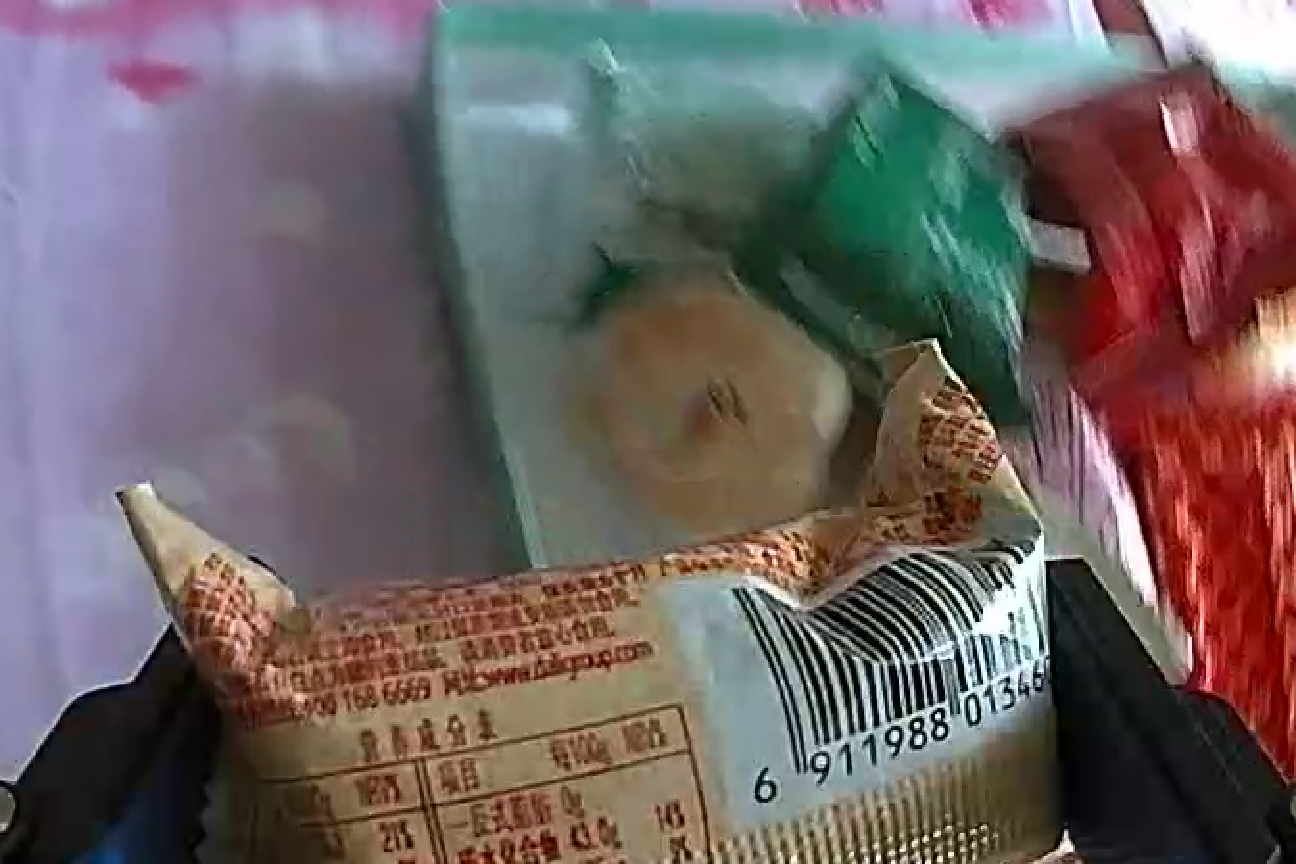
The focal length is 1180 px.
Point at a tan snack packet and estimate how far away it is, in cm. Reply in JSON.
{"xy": [628, 774], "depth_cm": 7.8}
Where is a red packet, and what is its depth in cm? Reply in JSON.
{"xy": [1204, 256], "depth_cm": 20.2}
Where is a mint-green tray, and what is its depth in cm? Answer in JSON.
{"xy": [456, 179], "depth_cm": 22.4}
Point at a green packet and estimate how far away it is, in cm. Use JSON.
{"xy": [907, 217], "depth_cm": 18.4}
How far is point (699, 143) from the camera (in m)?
0.23
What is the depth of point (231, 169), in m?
0.23
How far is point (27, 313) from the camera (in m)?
0.19
